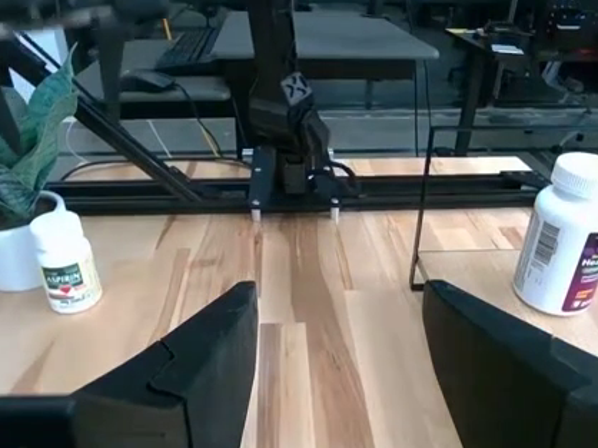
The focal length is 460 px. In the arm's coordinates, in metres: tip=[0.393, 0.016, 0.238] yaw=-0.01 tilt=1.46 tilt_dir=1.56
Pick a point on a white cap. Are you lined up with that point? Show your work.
White cap: at (588, 175)
Going straight down, the gripper lands: below the image
Gap right in the image ≈ 0.207 m
Gap up in the image ≈ 0.238 m
Image right, in the arm's axes = (cos(yaw), sin(yaw)) = (cos(-0.01), sin(-0.01)) = (1.000, -0.010)
Image up, in the arm's axes = (-sin(yaw), cos(yaw)) = (0.010, 1.000)
Move = gap right × image right + gap up × image up = 0.207 × (1.000, -0.010) + 0.238 × (0.010, 1.000) = (0.209, 0.236) m
Goal = tip + move = (0.393, 0.016) + (0.209, 0.236) = (0.602, 0.252) m
Distance to move = √(0.209² + 0.236²) = 0.315 m
Lined up (within 0.02 m)? 0.315 ≥ 0.02, so no
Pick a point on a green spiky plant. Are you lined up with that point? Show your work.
Green spiky plant: at (3, 173)
Going straight down, the gripper lands: below the image
Gap right in the image ≈ -0.293 m
Gap up in the image ≈ 0.315 m
Image right, in the arm's axes = (cos(yaw), sin(yaw)) = (cos(-0.01), sin(-0.01)) = (1.000, -0.010)
Image up, in the arm's axes = (-sin(yaw), cos(yaw)) = (0.010, 1.000)
Move = gap right × image right + gap up × image up = -0.293 × (1.000, -0.010) + 0.315 × (0.010, 1.000) = (-0.290, 0.318) m
Goal = tip + move = (0.393, 0.016) + (-0.290, 0.318) = (0.103, 0.334) m
Distance to move = √((-0.290)² + 0.318²) = 0.430 m
Lined up (within 0.02 m)? 0.430 ≥ 0.02, so no
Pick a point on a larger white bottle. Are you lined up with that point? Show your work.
Larger white bottle: at (578, 212)
Going straight down, the gripper lands: below the image
Gap right in the image ≈ 0.199 m
Gap up in the image ≈ 0.225 m
Image right, in the arm's axes = (cos(yaw), sin(yaw)) = (cos(-0.01), sin(-0.01)) = (1.000, -0.010)
Image up, in the arm's axes = (-sin(yaw), cos(yaw)) = (0.010, 1.000)
Move = gap right × image right + gap up × image up = 0.199 × (1.000, -0.010) + 0.225 × (0.010, 1.000) = (0.201, 0.223) m
Goal = tip + move = (0.393, 0.016) + (0.201, 0.223) = (0.594, 0.239) m
Distance to move = √(0.201² + 0.223²) = 0.300 m
Lined up (within 0.02 m)? 0.300 ≥ 0.02, so no
